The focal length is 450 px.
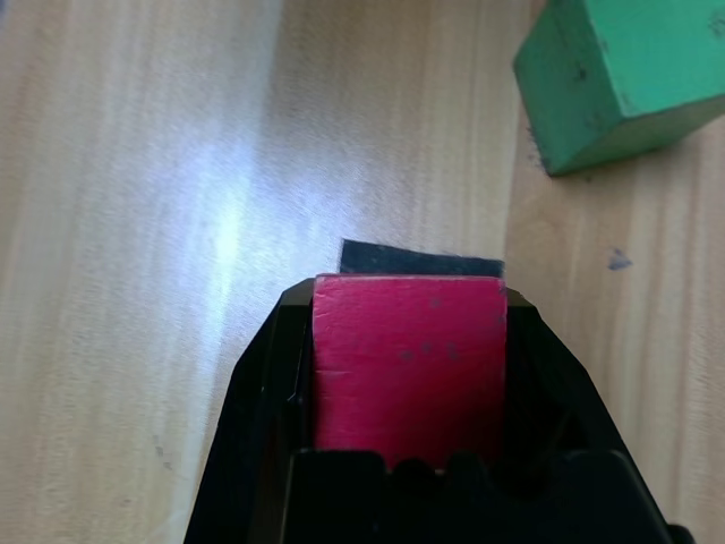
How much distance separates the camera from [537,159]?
148 millimetres

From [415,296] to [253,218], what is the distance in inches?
2.80

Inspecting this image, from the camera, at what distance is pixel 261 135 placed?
152 mm

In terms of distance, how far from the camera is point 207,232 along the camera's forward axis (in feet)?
0.483

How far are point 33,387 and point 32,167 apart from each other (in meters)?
0.074

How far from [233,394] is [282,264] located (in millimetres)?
68

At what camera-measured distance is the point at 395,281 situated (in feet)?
0.331

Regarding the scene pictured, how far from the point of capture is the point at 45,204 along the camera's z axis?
0.150 metres

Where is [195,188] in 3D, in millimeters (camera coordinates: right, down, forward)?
(-54, -27, 149)

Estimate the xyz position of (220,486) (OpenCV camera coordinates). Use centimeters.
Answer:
(-2.1, 3.3, 6.7)

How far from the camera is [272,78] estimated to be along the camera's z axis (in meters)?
0.154

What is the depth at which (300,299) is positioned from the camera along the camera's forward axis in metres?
0.110

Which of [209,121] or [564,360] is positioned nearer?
[564,360]

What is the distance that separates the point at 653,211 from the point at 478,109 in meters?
0.064

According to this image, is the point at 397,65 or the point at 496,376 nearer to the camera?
the point at 496,376

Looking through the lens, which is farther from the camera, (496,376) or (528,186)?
(528,186)

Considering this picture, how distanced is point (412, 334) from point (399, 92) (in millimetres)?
90

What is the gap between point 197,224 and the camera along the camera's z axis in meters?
0.147

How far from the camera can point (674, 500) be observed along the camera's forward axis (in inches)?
5.03

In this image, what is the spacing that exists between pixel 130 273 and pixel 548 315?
0.134 meters

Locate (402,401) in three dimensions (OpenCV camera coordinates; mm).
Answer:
(10, 29, 100)
